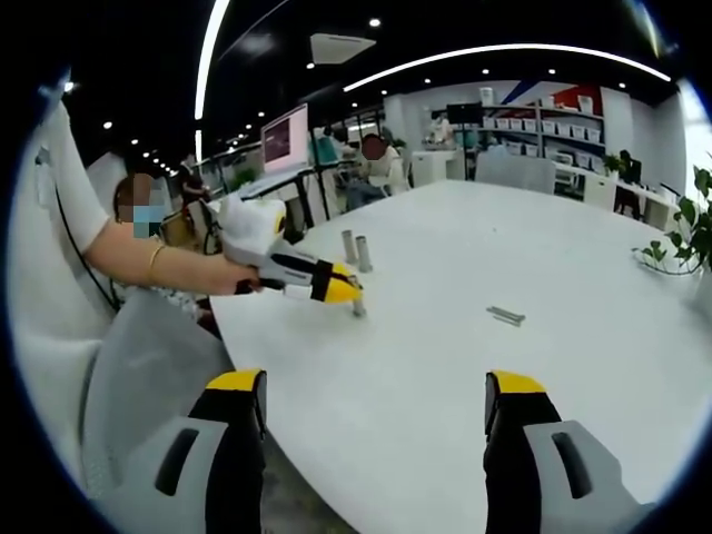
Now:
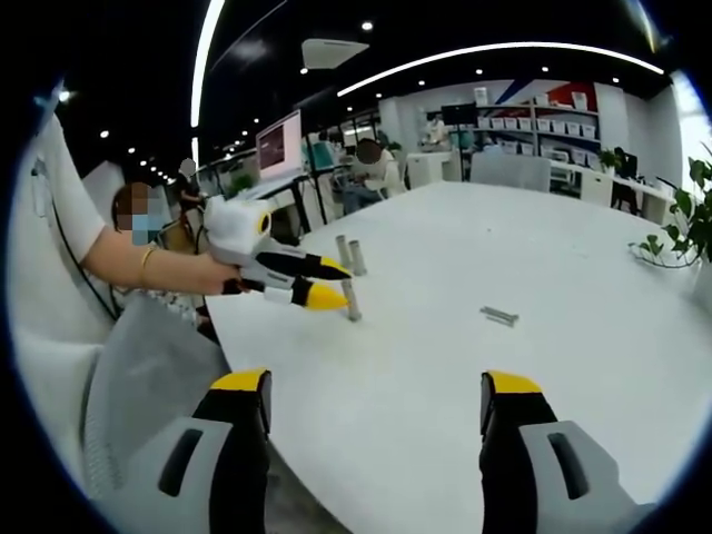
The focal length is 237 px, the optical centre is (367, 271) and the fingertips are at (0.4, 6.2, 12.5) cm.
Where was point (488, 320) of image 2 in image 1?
[495, 320]
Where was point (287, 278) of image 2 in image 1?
[305, 275]
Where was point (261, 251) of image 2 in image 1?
[276, 253]
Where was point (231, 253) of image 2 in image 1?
[247, 252]
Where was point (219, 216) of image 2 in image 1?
[236, 216]
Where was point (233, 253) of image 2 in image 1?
[248, 252]
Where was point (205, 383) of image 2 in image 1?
[203, 380]
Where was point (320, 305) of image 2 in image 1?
[333, 299]
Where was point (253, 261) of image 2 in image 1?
[268, 261]
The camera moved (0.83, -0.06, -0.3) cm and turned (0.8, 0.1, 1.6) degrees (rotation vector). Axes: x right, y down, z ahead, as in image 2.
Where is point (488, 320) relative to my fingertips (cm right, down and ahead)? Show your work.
Match in image 1: (495, 320)
Lens distortion: too large to triangulate
Estimated depth ~ 27.7 cm
Right of the camera ~ 15.9 cm
Down from the camera ~ 6.5 cm
From the fingertips = (right, down, depth) - fingertips = (15.9, 6.5, 27.7) - (0.4, 6.2, 12.5) = (15.5, 0.3, 15.2) cm
If I closed now, would that point be between the fingertips? no
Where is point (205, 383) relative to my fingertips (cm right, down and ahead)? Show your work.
Match in image 1: (203, 380)
Lens distortion: too large to triangulate
Estimated depth ~ 23.8 cm
Right of the camera ~ -22.1 cm
Down from the camera ~ 15.2 cm
From the fingertips = (right, down, depth) - fingertips = (-22.1, 15.2, 23.8) - (0.4, 6.2, 12.5) = (-22.5, 9.0, 11.3) cm
If I closed now, would that point be between the fingertips? no
